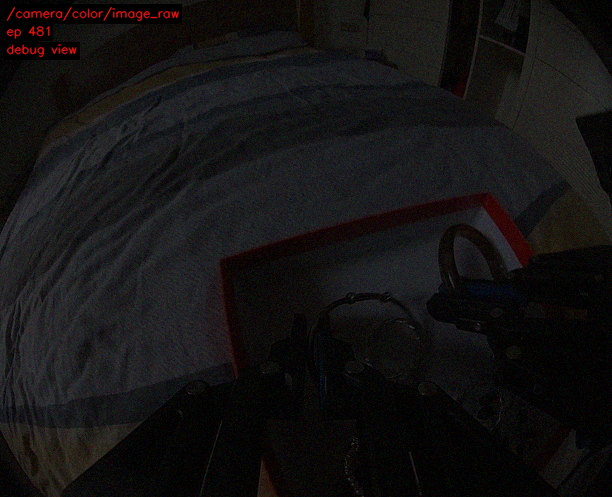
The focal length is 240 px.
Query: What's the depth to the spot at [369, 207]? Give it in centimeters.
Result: 18.4
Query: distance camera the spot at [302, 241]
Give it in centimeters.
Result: 12.9
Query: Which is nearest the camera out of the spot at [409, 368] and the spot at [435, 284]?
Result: spot at [409, 368]
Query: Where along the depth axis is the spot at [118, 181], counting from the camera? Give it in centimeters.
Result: 23.9
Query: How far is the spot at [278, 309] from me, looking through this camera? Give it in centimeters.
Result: 14.2
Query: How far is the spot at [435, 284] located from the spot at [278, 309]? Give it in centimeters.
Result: 10.7
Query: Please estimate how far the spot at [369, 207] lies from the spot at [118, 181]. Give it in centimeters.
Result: 33.6
